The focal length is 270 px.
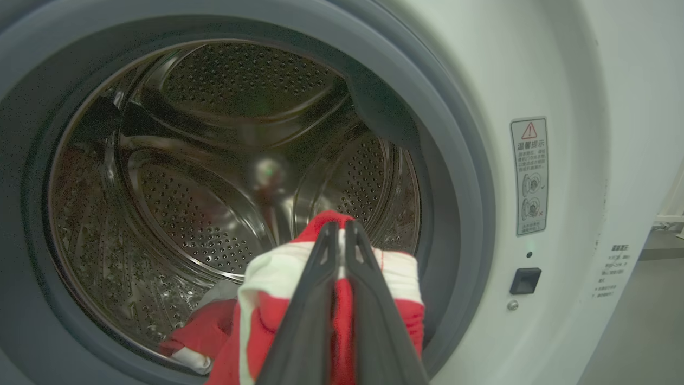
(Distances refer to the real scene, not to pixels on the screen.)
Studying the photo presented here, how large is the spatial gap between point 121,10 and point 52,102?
0.082 m

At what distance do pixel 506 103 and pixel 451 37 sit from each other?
0.159ft

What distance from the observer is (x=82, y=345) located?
0.612ft

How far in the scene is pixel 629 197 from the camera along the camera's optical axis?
0.165 metres

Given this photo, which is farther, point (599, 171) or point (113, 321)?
point (113, 321)

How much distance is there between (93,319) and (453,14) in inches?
12.93

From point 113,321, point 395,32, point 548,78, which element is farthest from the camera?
point 113,321

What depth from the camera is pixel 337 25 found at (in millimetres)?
105

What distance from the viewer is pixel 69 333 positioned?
0.180 meters

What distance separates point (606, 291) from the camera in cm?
19.1

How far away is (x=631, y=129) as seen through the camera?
0.146 m

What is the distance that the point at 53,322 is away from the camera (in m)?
0.170

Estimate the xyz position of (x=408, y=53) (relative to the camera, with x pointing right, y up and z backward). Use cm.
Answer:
(3.0, 6.1, -11.5)

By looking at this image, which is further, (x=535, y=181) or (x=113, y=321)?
(x=113, y=321)

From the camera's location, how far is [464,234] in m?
0.161

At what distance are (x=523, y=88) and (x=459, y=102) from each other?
0.040 meters

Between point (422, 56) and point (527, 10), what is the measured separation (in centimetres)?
5.8

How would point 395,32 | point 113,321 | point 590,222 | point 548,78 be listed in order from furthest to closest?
point 113,321 > point 590,222 > point 548,78 > point 395,32

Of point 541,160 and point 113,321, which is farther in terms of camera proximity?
point 113,321

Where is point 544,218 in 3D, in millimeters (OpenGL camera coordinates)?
(134, -17, -174)

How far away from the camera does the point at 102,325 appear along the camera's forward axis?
21.1 centimetres

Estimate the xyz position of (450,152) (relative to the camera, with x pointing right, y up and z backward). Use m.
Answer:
(0.057, 0.021, -0.139)

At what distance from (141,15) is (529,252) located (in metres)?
0.249
